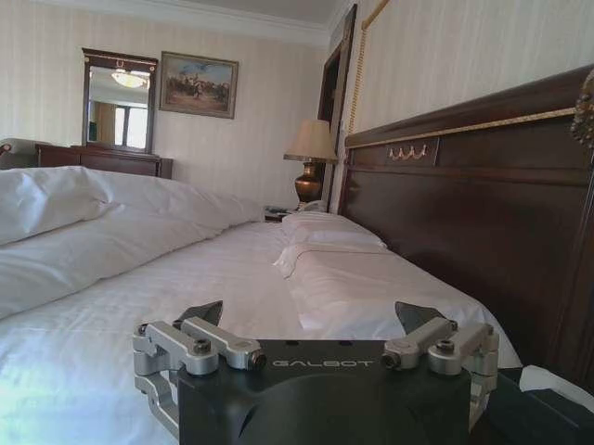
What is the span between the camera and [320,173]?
3030 mm

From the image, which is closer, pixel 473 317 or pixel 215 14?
pixel 473 317

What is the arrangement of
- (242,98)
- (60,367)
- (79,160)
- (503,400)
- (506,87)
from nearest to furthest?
(503,400)
(60,367)
(506,87)
(79,160)
(242,98)

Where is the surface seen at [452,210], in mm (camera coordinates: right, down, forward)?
(502, -45, 1138)

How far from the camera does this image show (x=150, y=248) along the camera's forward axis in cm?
117.8

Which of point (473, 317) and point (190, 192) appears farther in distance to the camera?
point (190, 192)

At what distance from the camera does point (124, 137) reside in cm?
388.9

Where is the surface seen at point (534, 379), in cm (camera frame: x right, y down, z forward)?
(31.9, 20.4, 47.5)

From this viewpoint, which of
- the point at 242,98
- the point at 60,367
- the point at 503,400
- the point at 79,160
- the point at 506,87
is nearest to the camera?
the point at 503,400

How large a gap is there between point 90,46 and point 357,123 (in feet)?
10.08

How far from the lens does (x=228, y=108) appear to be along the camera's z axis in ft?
13.01

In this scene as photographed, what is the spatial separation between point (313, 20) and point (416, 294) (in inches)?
149.45

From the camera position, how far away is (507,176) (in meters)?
0.90

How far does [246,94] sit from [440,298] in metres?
3.65

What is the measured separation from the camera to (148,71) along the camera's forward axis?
3785mm

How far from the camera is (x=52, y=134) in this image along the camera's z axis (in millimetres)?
3827

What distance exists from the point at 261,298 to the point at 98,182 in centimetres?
59.4

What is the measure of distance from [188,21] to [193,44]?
0.733ft

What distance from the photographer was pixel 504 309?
2.871ft

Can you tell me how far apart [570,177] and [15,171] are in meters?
1.22

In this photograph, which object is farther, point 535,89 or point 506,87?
point 506,87

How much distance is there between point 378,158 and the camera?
184.6 cm

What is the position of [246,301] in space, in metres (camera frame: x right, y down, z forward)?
(-0.120, 0.200, 0.949)
